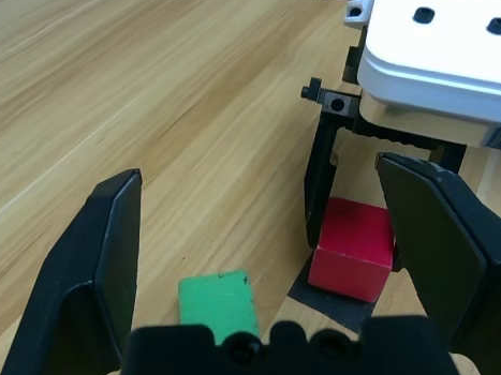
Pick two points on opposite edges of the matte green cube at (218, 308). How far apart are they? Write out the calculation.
Actual span: about 4.1 cm
Edges: (179, 314), (253, 303)
Span in pixels = sqrt((253 - 179)^2 + (314 - 303)^2) = 75 px
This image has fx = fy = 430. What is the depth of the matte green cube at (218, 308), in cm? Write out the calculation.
Distance from the camera = focal length * actual span / span in pixels = 430 * 4.1 / 75 = 23.5 cm
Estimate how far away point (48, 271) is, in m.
0.084
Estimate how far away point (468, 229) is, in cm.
8.8
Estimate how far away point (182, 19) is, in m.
0.509
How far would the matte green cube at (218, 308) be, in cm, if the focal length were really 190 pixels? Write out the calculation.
Distance from the camera = focal length * actual span / span in pixels = 190 * 4.1 / 75 = 10.4 cm
